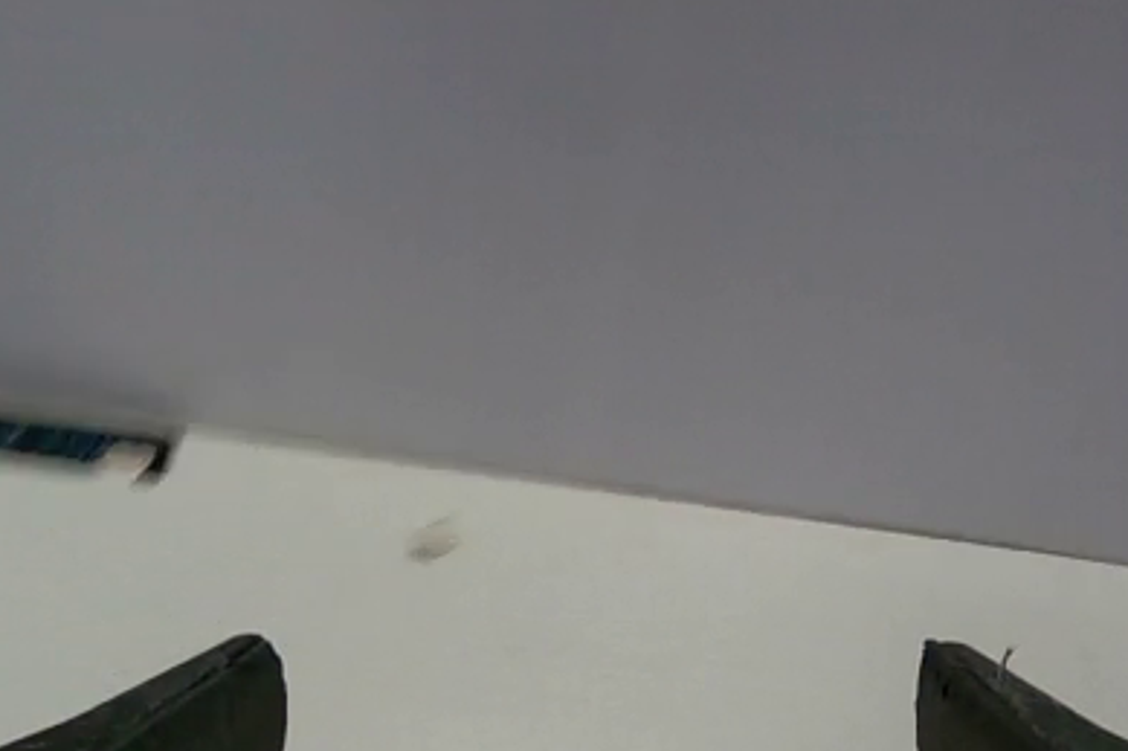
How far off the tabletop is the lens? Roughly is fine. 0.55 m
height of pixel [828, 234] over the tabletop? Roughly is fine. 0.21 m
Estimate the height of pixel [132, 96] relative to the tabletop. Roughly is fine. 0.22 m
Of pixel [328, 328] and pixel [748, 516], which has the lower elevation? pixel [748, 516]
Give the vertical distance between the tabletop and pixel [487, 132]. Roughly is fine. 0.23 m
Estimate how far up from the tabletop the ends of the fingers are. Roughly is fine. 0.41 m
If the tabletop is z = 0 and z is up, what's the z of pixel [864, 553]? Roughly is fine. 0.00 m
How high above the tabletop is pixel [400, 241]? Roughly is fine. 0.16 m
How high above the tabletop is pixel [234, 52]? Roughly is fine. 0.25 m
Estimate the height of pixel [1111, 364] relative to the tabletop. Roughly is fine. 0.16 m
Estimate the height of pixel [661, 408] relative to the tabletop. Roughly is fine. 0.08 m
